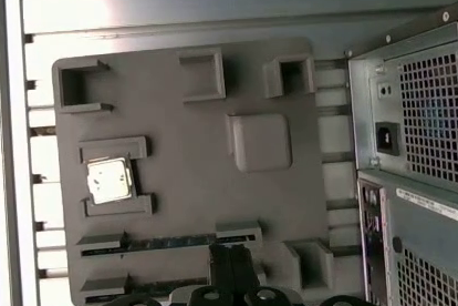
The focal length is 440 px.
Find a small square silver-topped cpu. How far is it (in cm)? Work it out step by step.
Position in the image: (107, 173)
Opposite edges: (107, 158), (111, 201)
Size in the image = sqrt((111 - 107)^2 + (201 - 158)^2) = 43 px
Physical size ≈ 3.4 cm
Depth = focal length * physical size / size in the image = 440 * 3.4 / 43 = 34.8 cm
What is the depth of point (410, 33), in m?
0.257
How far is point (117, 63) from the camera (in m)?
0.365
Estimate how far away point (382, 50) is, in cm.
30.9
